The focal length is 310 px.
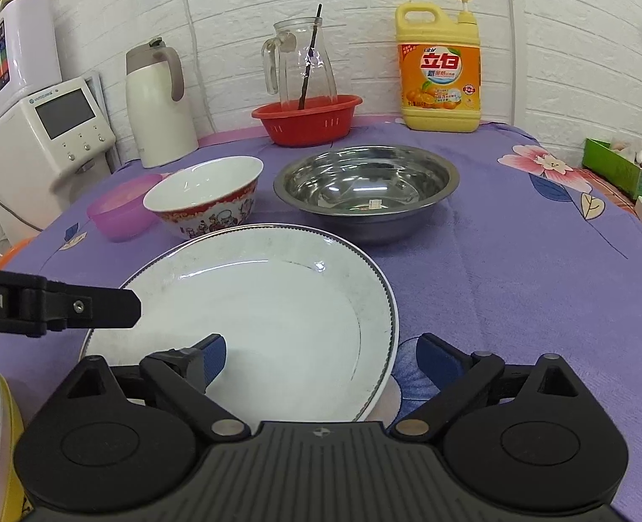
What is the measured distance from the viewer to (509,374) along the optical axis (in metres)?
0.08

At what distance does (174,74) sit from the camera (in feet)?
1.47

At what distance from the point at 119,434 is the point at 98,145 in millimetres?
785

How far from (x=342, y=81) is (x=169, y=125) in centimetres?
35.0

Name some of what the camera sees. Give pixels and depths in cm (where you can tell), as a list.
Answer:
- cream thermos [158, 107]: 48.7 cm
- white appliance [49, 132]
- steel bowl [365, 189]: 27.2 cm
- pink plastic bowl [120, 212]: 27.2 cm
- yellow detergent bottle [439, 69]: 42.0 cm
- red basket [308, 117]: 42.8 cm

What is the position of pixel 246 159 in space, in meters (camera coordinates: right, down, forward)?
(-0.072, -0.098, 0.288)

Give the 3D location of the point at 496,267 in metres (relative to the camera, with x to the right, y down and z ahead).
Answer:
(0.122, 0.005, 0.194)

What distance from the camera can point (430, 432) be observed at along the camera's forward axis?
5.4cm

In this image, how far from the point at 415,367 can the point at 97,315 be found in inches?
5.96

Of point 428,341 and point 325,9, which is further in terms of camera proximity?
point 325,9

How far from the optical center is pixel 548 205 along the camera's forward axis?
248 millimetres

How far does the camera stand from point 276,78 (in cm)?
43.4

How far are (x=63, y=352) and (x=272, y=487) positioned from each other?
0.767 feet

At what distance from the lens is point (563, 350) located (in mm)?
131

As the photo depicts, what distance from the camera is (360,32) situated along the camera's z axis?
0.49 m

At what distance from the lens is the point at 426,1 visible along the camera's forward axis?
424 millimetres

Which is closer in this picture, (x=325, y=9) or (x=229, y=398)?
(x=229, y=398)

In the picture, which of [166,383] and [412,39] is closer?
[166,383]
